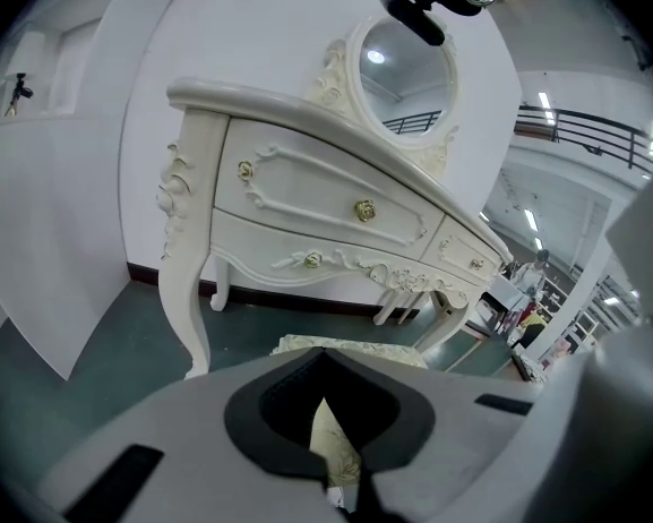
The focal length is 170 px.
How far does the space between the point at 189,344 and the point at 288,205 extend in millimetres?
398

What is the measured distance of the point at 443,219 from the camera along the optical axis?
0.32 m

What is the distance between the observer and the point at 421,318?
132.6cm

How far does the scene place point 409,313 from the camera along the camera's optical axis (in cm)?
121.3

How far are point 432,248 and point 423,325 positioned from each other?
3.962 feet

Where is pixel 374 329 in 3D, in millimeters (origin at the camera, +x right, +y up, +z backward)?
(303, -435, -1027)

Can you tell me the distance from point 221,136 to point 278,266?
0.629 feet

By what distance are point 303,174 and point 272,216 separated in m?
0.07

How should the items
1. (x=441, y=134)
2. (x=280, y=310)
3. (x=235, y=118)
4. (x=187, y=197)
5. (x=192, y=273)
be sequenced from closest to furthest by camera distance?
1. (x=235, y=118)
2. (x=187, y=197)
3. (x=192, y=273)
4. (x=441, y=134)
5. (x=280, y=310)

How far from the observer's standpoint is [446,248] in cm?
35.9

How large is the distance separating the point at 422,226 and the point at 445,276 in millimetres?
192

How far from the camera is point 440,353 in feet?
3.40

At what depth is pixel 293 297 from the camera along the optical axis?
87.8 centimetres

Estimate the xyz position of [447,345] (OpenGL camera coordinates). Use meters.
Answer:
(0.982, -0.677, -1.139)

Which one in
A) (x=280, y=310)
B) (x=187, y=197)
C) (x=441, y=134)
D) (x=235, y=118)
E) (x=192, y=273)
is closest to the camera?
(x=235, y=118)

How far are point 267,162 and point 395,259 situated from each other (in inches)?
11.13

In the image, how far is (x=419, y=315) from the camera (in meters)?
1.35

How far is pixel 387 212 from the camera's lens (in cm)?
26.7

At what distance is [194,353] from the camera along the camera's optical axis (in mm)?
348

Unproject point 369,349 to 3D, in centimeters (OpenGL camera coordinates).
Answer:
(9.0, -18.3, -32.8)

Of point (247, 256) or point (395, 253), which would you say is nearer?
point (247, 256)

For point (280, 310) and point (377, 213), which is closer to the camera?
point (377, 213)

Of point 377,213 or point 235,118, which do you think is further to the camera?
point 377,213
